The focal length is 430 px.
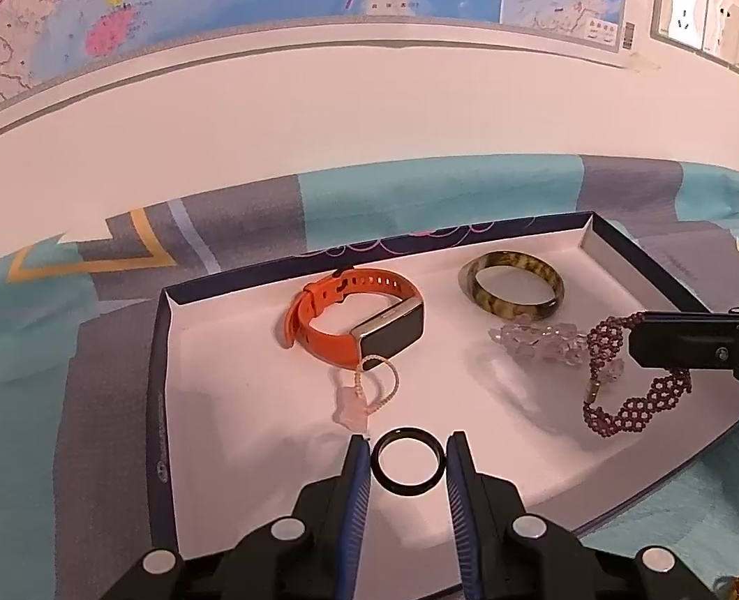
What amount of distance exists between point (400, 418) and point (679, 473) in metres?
0.13

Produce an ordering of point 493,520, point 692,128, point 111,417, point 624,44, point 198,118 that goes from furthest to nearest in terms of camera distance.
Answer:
point 692,128
point 624,44
point 198,118
point 111,417
point 493,520

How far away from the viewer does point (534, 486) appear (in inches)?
6.22

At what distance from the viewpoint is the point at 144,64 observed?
0.22 metres

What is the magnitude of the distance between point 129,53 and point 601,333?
31.2 cm

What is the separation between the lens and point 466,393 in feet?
0.65

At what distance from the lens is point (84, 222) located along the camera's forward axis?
265 mm

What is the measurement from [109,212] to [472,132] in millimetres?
288

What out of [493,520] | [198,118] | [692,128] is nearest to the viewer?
[493,520]

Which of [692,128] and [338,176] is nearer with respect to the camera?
[338,176]

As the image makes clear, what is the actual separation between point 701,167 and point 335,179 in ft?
1.51

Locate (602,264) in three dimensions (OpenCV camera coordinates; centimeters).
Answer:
(17.0, -3.0, 28.3)

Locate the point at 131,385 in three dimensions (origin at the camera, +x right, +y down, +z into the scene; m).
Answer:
(-0.130, 0.043, 0.203)

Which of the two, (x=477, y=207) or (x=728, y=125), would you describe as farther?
(x=728, y=125)

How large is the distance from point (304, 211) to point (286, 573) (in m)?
0.26

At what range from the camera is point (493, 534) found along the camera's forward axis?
0.239ft

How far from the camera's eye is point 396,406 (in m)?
0.19

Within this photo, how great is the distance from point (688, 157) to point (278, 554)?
0.57 metres

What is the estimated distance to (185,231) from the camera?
0.920 feet

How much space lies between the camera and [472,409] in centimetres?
19.1

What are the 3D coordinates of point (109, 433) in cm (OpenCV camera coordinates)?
(-13.2, 6.3, 17.9)

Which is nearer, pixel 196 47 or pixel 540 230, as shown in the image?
pixel 196 47

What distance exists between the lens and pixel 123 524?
0.471 feet
